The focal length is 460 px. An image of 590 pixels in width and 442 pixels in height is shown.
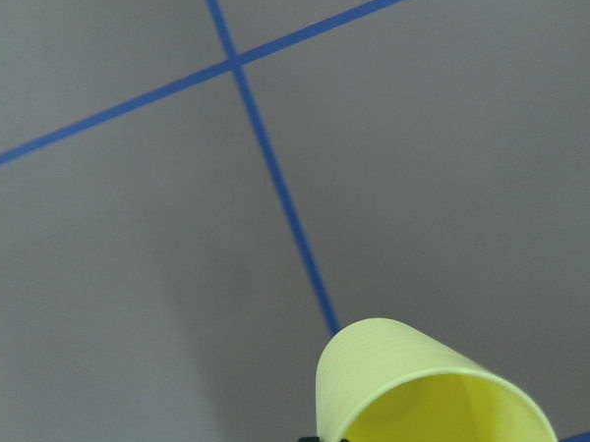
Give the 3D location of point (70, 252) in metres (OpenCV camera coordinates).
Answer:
(-0.189, 0.027, 0.383)

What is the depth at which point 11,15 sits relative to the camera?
393mm

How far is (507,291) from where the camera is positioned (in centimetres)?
36.1

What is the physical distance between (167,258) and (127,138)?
108 millimetres

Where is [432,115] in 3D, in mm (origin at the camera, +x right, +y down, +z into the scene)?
(110, -85, 368)

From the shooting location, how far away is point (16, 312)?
383 millimetres

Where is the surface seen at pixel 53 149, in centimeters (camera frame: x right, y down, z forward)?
(-20.7, -6.1, 39.0)

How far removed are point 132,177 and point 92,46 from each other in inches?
4.66

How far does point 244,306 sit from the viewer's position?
14.69 inches

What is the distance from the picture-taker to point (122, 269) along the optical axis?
37.9 centimetres

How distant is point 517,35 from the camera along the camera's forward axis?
1.201 ft

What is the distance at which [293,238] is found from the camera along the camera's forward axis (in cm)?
37.3

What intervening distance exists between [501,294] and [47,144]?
1.299 feet

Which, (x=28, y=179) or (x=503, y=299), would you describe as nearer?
(x=503, y=299)

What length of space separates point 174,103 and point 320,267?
0.18m

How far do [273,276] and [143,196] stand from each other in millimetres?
127

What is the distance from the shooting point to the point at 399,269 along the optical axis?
36.6 cm

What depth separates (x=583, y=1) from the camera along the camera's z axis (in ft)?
1.20

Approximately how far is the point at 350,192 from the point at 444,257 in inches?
3.59

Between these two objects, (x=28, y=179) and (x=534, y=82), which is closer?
(x=534, y=82)
